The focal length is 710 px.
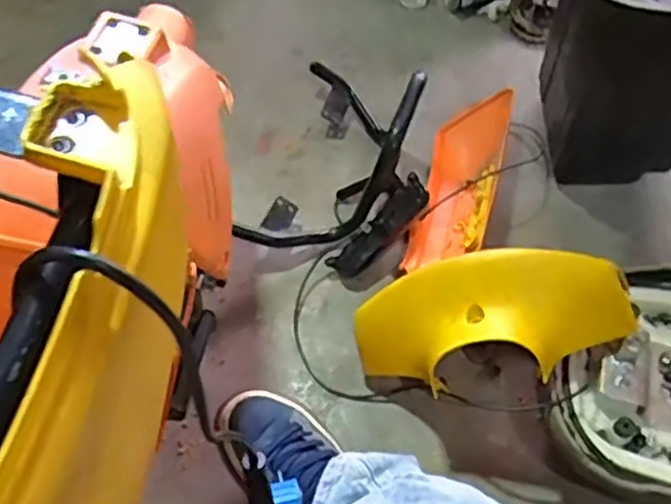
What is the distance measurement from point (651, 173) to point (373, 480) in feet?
1.992

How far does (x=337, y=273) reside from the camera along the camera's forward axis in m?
0.926

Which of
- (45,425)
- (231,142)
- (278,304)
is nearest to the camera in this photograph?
(45,425)

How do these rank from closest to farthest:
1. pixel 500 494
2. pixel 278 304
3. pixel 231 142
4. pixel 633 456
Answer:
pixel 633 456 < pixel 500 494 < pixel 278 304 < pixel 231 142

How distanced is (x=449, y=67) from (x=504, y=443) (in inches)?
23.02

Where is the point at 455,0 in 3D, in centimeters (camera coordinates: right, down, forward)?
(19.5, -40.8, 115.8)

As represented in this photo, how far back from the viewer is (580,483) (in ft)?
2.546

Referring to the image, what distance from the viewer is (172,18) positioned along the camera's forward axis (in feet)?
2.206

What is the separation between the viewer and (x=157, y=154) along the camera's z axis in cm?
31.3

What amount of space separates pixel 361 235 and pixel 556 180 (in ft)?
1.008

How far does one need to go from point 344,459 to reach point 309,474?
4.2 cm

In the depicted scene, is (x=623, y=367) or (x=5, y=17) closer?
(x=623, y=367)

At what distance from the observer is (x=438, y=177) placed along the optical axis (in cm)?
99.8

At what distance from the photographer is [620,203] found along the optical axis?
99.3cm

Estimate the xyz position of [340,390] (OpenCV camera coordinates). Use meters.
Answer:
(0.006, 0.165, 0.852)

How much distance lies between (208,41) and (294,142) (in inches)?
9.95

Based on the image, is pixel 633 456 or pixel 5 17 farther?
pixel 5 17

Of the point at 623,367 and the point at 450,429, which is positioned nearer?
the point at 623,367

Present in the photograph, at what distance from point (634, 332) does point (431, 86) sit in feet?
1.691

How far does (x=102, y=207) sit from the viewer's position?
27.9cm

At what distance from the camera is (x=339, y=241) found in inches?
37.32

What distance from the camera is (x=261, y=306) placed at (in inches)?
35.79

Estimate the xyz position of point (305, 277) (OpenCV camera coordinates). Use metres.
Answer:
(-0.039, 0.032, 0.922)
